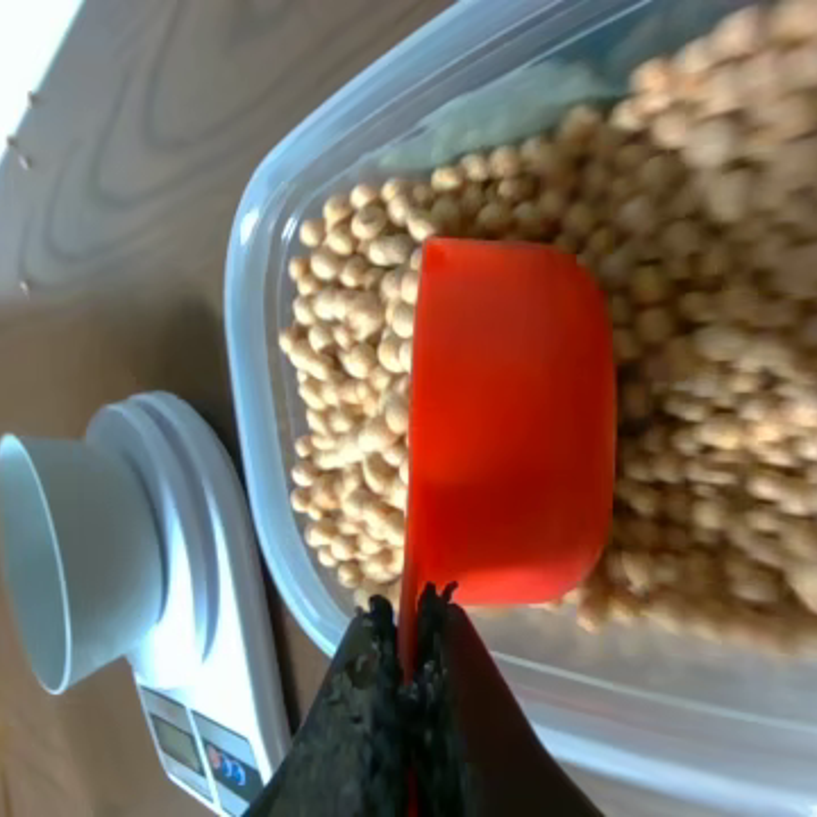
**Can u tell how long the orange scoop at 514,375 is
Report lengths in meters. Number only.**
0.055

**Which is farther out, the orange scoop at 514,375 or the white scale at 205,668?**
white scale

